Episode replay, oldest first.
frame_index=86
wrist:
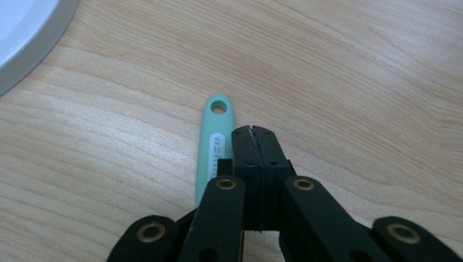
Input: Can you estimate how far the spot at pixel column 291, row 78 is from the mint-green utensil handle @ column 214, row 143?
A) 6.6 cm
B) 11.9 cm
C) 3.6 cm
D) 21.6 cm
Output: A
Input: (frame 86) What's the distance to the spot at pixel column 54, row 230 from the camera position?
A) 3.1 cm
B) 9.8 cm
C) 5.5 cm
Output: B
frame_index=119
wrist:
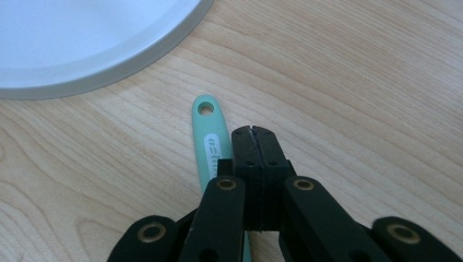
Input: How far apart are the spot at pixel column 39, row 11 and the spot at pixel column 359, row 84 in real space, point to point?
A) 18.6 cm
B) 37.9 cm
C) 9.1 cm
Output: A
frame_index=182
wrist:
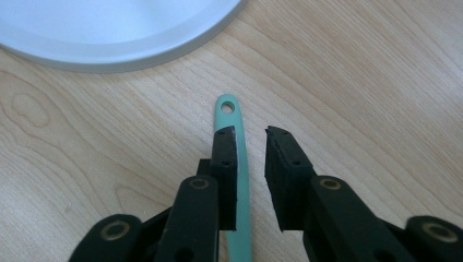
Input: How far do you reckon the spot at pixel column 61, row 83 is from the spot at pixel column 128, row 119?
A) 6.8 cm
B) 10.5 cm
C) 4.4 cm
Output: C
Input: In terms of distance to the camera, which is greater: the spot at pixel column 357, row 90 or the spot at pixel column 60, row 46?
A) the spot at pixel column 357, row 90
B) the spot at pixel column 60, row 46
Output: A
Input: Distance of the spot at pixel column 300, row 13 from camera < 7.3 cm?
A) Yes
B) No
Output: B
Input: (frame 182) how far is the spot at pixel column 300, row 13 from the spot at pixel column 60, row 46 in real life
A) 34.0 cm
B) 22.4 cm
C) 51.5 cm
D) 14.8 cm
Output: D
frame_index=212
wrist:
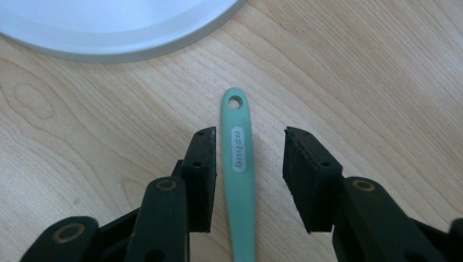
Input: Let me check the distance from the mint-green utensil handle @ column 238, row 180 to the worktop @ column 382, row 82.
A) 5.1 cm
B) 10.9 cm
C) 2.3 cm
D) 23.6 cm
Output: B
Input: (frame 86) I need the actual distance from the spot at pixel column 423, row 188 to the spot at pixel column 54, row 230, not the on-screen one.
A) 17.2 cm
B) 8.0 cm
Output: A
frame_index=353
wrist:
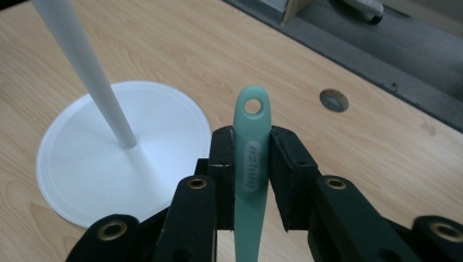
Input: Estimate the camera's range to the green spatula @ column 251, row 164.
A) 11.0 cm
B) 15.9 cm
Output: A
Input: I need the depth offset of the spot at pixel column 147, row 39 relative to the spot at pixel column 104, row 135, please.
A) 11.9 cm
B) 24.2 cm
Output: A
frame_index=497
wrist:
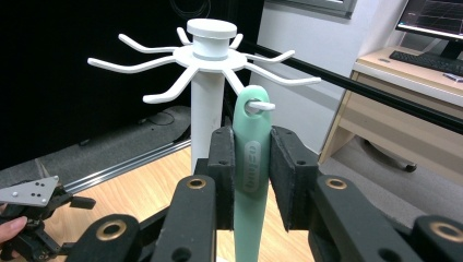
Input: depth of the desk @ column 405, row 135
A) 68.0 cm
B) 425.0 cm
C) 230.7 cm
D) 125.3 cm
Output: D
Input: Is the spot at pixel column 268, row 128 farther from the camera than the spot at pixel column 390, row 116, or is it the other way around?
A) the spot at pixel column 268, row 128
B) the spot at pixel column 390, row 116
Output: B
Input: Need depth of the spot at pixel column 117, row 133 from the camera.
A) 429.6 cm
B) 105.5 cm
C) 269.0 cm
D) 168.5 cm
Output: D
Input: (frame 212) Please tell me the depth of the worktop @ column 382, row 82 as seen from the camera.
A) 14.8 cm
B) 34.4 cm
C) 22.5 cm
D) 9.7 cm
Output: A
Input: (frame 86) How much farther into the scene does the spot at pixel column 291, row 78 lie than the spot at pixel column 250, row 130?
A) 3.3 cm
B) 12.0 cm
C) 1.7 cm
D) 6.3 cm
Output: A
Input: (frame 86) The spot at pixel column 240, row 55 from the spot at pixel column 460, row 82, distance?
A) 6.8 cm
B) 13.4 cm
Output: B
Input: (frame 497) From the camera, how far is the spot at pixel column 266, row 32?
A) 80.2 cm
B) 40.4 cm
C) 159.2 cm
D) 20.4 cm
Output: C
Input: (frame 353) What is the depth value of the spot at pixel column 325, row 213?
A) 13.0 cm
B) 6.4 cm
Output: B
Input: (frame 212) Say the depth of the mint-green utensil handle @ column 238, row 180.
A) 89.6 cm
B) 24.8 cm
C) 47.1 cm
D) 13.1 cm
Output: D
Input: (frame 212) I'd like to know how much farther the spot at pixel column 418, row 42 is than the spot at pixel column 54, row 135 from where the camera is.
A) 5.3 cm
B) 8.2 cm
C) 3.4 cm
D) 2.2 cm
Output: D
